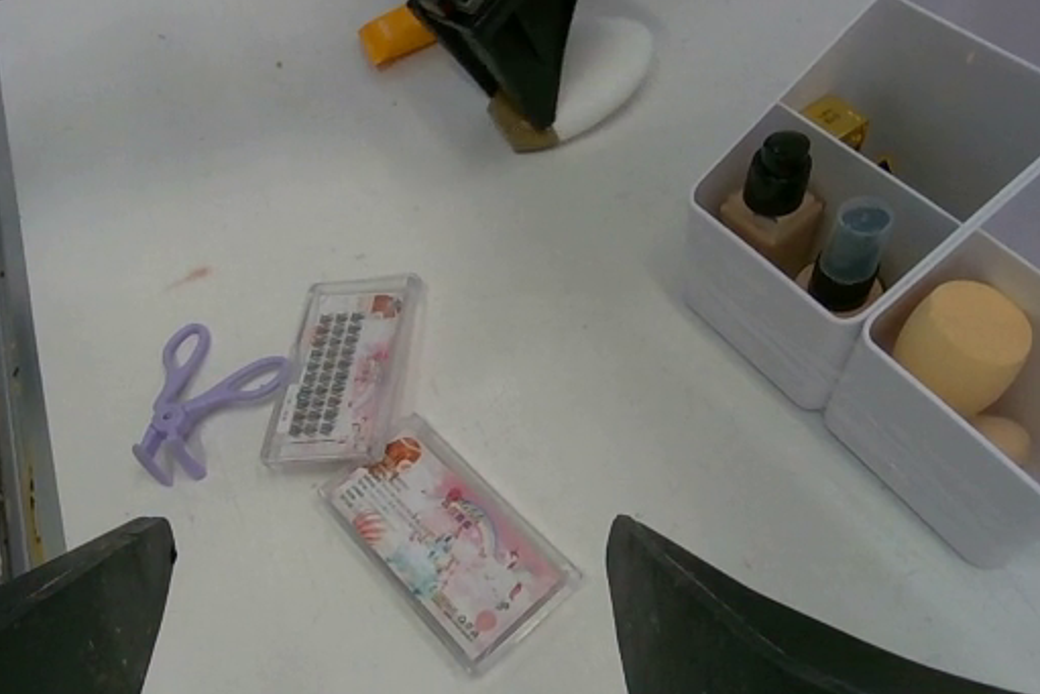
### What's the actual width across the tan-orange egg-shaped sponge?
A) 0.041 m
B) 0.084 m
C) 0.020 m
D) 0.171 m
A)

